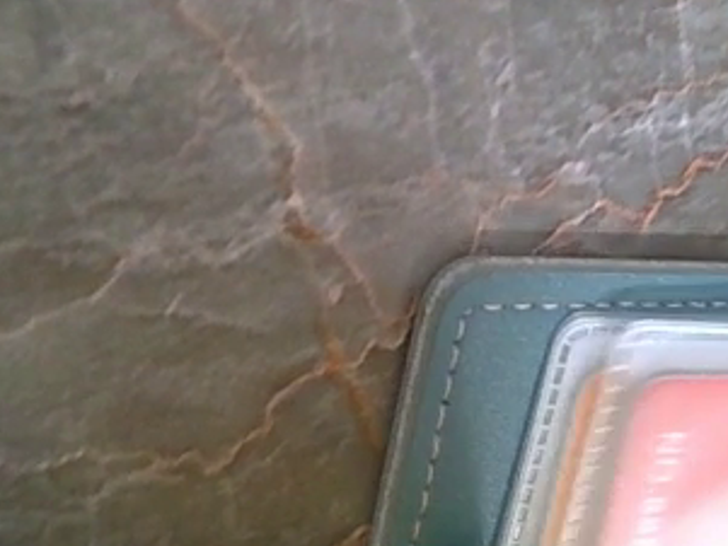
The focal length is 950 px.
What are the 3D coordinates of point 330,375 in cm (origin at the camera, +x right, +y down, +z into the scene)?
(-0.3, 0.9, 8.1)

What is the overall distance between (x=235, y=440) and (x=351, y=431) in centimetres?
1.0

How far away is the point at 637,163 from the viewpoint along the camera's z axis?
0.086 metres

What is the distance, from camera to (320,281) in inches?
3.02

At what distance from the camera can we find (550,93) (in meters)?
0.079

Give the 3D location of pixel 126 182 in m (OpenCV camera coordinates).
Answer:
(-0.016, -0.006, 0.067)

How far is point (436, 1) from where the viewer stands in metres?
0.071

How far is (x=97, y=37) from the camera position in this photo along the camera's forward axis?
0.063 m

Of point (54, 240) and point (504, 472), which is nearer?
point (54, 240)

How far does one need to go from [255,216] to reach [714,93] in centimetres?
4.5

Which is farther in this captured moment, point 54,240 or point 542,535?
point 542,535

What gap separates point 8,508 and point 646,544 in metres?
0.062

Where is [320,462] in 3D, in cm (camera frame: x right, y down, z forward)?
(-0.4, 1.6, 8.4)

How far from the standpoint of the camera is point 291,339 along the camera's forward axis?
7.8cm

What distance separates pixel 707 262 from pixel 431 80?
1.54 inches

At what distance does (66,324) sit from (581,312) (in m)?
0.044

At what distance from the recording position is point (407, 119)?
0.074 metres

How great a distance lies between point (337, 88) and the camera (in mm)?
71

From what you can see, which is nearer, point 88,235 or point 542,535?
point 88,235

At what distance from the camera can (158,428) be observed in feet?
0.248
